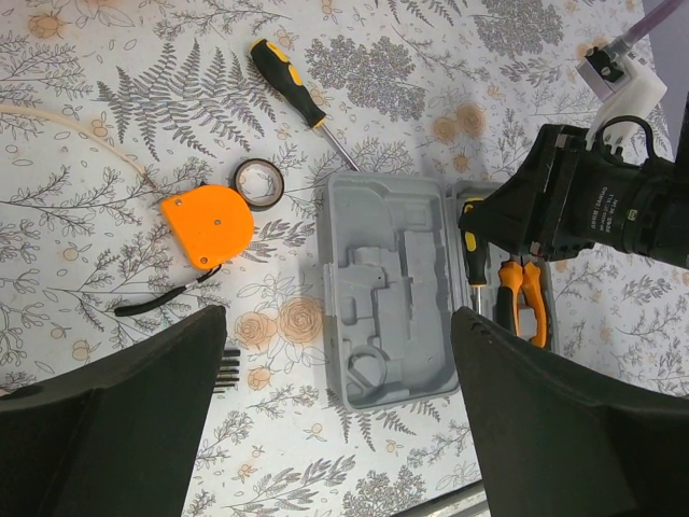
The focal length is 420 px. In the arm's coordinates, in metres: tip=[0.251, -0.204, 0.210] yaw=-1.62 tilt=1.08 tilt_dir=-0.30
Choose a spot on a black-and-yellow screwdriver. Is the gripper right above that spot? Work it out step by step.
Black-and-yellow screwdriver: pixel (273, 65)
Where the gripper would land: (233, 321)
Gap right in the image ≈ 0.019 m
Gap up in the image ≈ 0.210 m
Image right, in the arm's axes = (cos(yaw), sin(yaw)) = (cos(-1.62), sin(-1.62)) = (-0.049, -0.999)
Image up, in the arm's axes = (-sin(yaw), cos(yaw)) = (0.999, -0.049)
Move = gap right × image right + gap up × image up = 0.019 × (-0.049, -0.999) + 0.210 × (0.999, -0.049) = (0.209, -0.029) m
New position = tip + move = (0.251, -0.204) + (0.209, -0.029) = (0.460, -0.233) m
Distance to move = √(0.209² + (-0.029)²) = 0.211 m
Lined up (within 0.02 m)? 0.211 ≥ 0.02, so no
